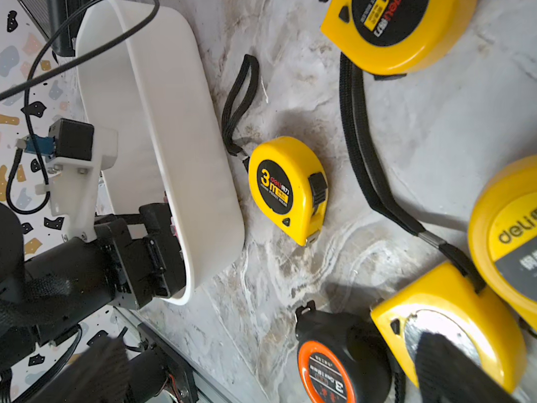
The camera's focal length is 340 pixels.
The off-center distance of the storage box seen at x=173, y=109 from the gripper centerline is 76 mm to the left.
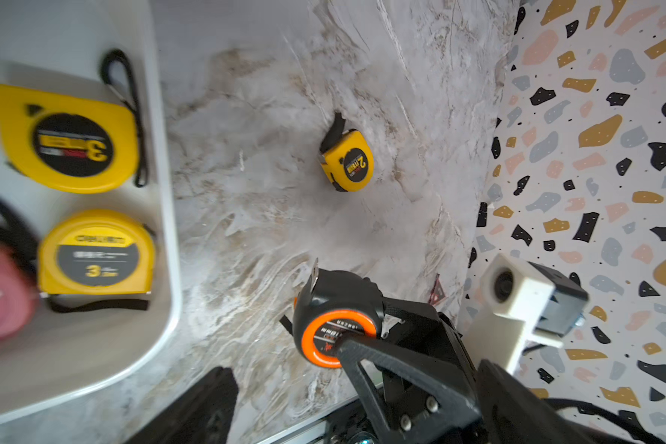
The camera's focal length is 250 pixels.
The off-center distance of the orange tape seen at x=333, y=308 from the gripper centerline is 13 mm to the left.
